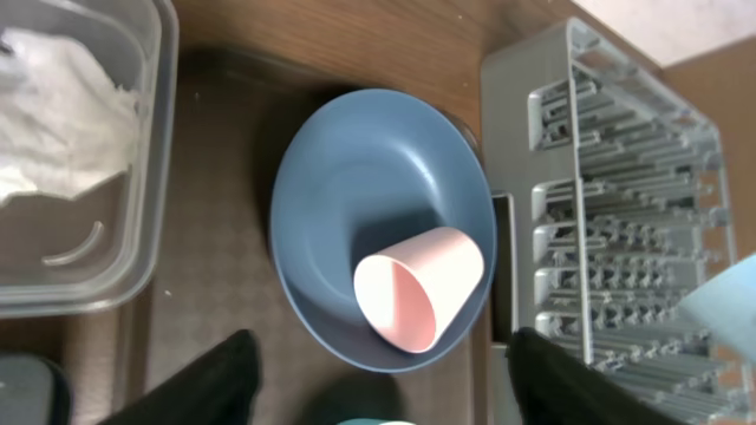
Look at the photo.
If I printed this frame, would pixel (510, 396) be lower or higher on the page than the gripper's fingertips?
In the frame, pixel (510, 396) appears lower than the gripper's fingertips.
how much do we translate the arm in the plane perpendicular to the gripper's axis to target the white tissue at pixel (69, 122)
The offset is 12.9 cm to the left and 3.7 cm up.
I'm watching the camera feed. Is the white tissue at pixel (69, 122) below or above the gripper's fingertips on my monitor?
The white tissue at pixel (69, 122) appears above the gripper's fingertips in the photo.
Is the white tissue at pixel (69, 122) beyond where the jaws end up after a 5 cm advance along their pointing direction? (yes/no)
yes
